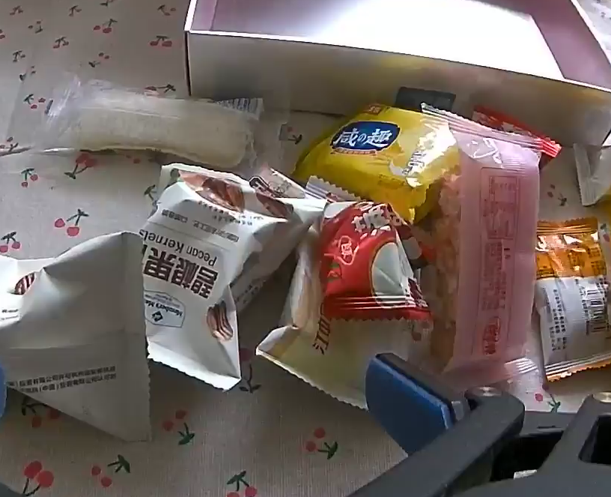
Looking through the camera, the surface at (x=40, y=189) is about 25.3 centimeters away.
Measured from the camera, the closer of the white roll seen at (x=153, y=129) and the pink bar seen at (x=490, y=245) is the pink bar.
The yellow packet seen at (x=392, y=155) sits 23.6 centimeters from the camera.
